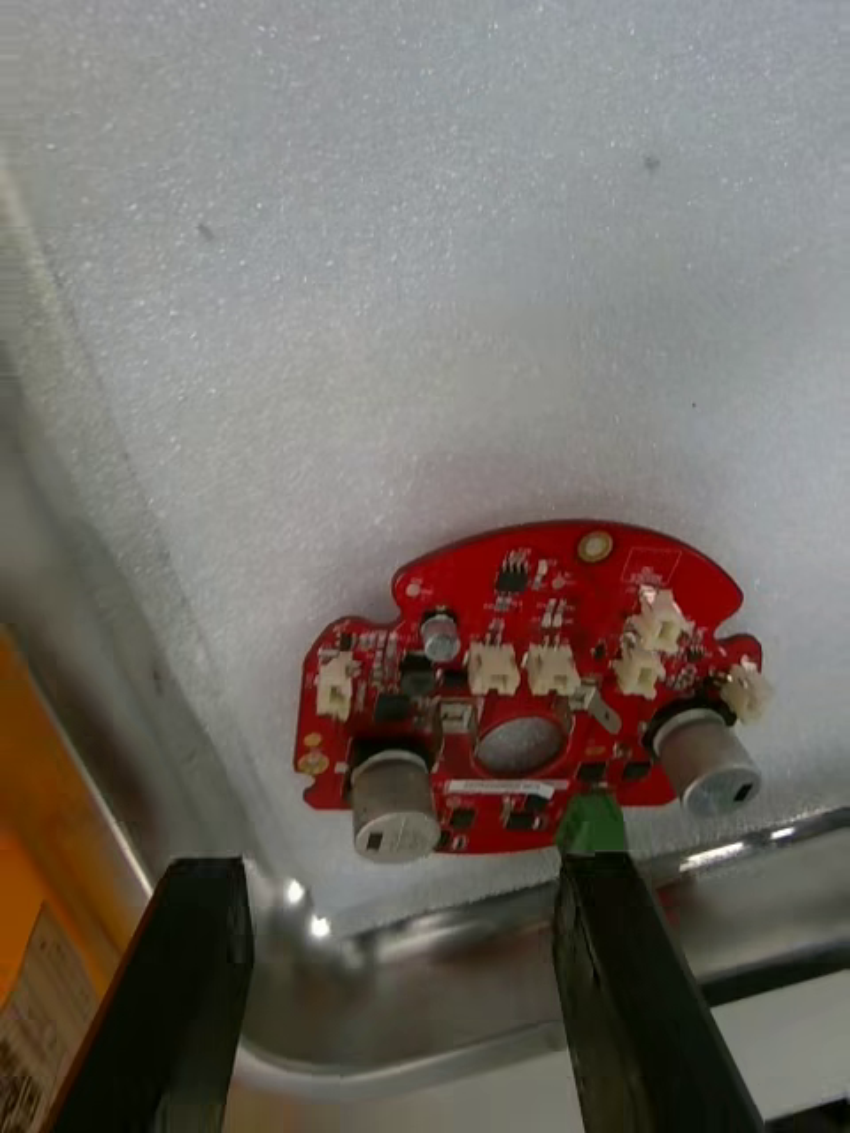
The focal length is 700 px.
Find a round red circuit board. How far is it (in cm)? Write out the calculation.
Pixel: (588, 595)
Endpoints: (296, 767), (738, 610)
Span in pixels = √((738 − 296)² + (767 − 610)²) = 469 px
Actual span ≈ 9.0 cm
Depth = focal length × actual span ÷ span in pixels = 700 × 9.0 ÷ 469 = 13.4 cm
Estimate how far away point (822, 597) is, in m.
0.146
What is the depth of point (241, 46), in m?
0.098
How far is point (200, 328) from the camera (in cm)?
11.1
